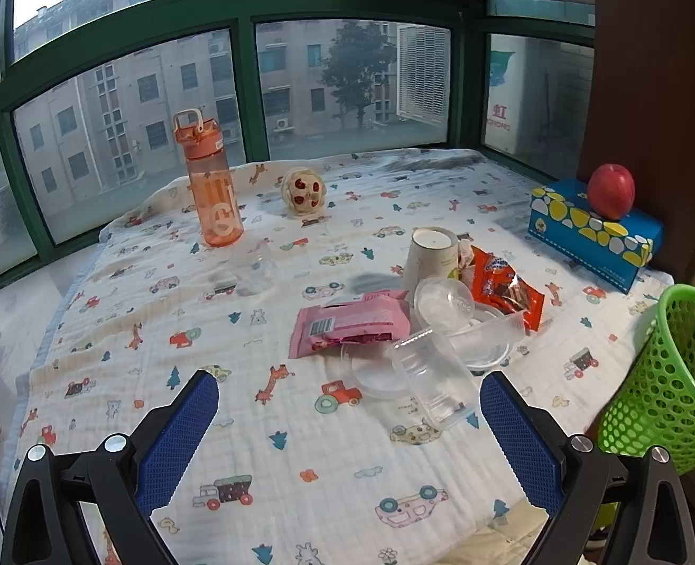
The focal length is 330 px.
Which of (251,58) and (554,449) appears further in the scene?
(251,58)

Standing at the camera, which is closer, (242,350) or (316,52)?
(242,350)

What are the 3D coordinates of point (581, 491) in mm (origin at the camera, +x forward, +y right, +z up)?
(46, 50, -45)

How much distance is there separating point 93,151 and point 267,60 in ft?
1.48

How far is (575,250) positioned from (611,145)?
0.773 ft

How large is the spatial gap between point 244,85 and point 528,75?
0.92 m

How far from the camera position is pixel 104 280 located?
18.76 inches

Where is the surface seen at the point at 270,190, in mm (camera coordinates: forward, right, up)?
(714, -177, 210)

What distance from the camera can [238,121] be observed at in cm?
65.6

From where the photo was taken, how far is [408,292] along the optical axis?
389 mm

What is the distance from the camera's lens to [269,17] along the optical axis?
0.52m

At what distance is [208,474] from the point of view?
231 millimetres

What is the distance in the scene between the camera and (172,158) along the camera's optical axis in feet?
2.11

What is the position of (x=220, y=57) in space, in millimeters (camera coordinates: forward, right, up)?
(550, -280, 492)

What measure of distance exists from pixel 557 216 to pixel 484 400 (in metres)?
0.46

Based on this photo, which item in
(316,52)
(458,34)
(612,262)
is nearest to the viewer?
(612,262)

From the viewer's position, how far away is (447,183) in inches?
27.54

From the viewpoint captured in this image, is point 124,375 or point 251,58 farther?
point 251,58

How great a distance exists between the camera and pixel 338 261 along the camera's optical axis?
47.5cm

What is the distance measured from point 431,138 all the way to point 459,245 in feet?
2.13

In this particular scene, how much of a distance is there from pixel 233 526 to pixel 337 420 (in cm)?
13.6

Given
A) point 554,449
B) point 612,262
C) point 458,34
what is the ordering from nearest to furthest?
point 554,449, point 612,262, point 458,34

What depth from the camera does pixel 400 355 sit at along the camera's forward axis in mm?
294
